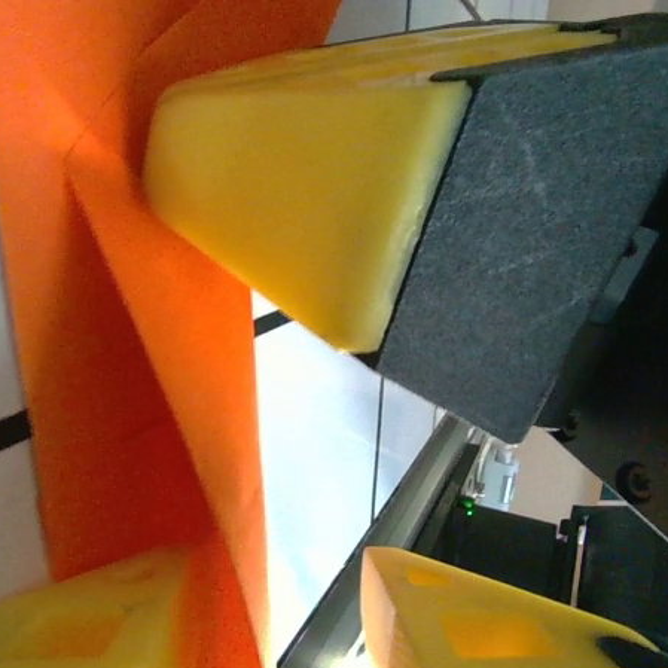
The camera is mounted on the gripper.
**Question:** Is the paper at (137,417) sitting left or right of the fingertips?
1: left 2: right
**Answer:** 1

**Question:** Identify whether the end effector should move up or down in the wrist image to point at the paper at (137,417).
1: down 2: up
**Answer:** 2

